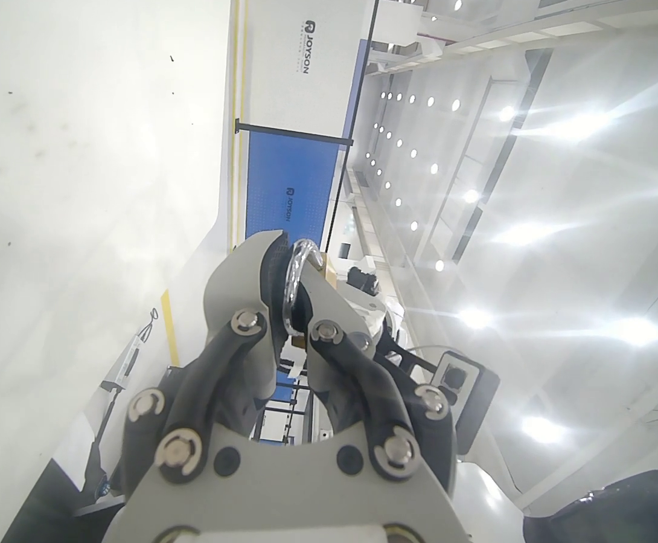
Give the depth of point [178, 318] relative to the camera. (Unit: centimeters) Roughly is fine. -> About 220 centimeters
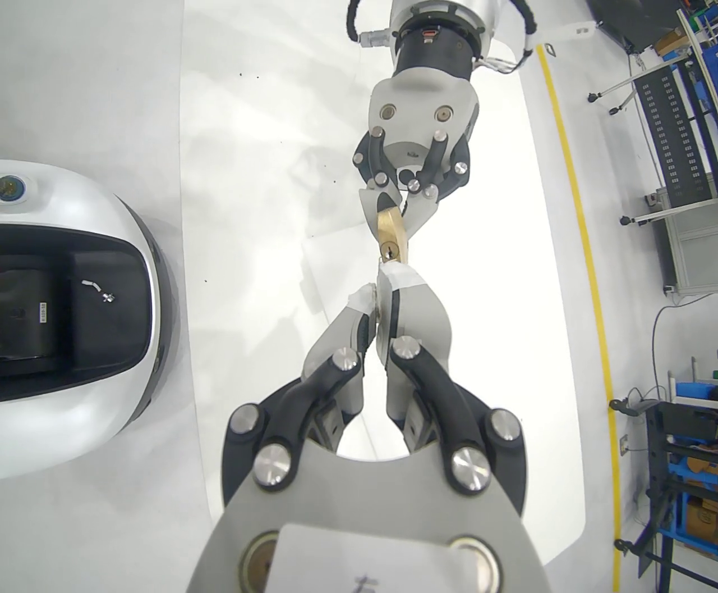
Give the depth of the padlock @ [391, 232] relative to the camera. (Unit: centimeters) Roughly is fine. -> About 17 centimeters
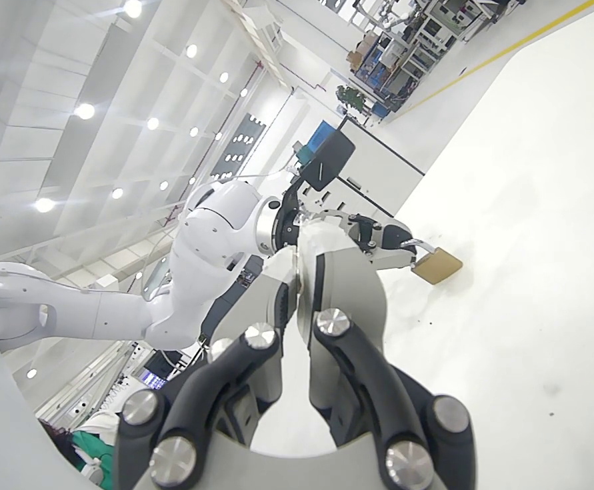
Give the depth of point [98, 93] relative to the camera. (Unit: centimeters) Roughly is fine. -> About 379 centimeters
